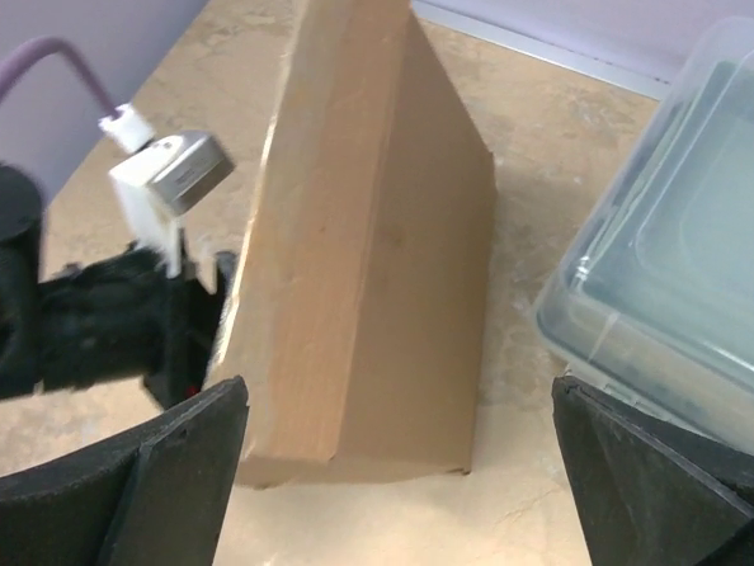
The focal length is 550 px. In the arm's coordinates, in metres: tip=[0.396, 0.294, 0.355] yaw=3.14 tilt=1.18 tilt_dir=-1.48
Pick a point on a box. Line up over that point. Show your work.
Box: pixel (354, 336)
Where the gripper would land: (487, 438)
Offset right in the picture ≈ -0.044 m
Offset up in the picture ≈ 0.033 m
Picture right, in the arm's axes = (cos(yaw), sin(yaw)) = (cos(3.14), sin(3.14)) = (-1.000, 0.002)
Picture up, in the arm's axes = (-sin(yaw), cos(yaw)) = (-0.002, -1.000)
Move = offset right * picture right + offset up * picture up = -0.044 * (-1.000, 0.002) + 0.033 * (-0.002, -1.000) = (0.044, -0.033) m
Target = tip + move = (0.396, 0.294) + (0.044, -0.033) = (0.440, 0.261) m
Length of the move = sqrt(0.044^2 + (-0.033)^2) = 0.055 m
Lined up before moving (within 0.02 m)? 0.055 >= 0.02, so no
